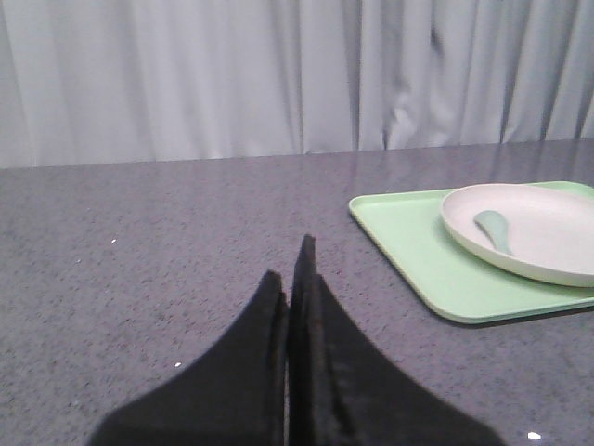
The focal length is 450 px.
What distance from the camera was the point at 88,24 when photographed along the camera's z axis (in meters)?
0.677

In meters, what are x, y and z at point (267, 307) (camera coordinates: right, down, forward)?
(-0.007, 0.023, 0.100)

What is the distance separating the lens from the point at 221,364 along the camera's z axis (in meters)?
0.074

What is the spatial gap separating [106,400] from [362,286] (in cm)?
24.2

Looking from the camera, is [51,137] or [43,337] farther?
[51,137]

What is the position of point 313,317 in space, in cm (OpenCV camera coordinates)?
(0.3, 2.4, 9.3)

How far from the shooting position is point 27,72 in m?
0.680

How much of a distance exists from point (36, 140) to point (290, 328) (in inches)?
29.32

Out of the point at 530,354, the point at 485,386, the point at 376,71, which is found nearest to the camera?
the point at 485,386

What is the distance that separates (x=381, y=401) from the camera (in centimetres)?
6.5

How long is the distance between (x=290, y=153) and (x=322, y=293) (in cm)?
74.4

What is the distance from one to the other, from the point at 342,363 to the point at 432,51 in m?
0.848

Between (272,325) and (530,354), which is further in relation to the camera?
(530,354)

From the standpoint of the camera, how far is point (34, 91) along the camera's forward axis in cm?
69.3

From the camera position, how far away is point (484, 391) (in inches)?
13.02

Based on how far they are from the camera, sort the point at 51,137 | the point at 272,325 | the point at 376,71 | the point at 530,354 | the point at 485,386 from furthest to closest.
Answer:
1. the point at 376,71
2. the point at 51,137
3. the point at 530,354
4. the point at 485,386
5. the point at 272,325

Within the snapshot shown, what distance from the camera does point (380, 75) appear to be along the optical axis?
32.03 inches

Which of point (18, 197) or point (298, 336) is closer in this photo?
point (298, 336)

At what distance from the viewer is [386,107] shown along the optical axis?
0.856 meters

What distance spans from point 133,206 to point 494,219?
1.512ft

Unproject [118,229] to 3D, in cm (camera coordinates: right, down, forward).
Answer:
(-21.6, 3.2, 55.1)

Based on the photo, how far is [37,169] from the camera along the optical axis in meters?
0.731

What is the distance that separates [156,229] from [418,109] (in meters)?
0.545
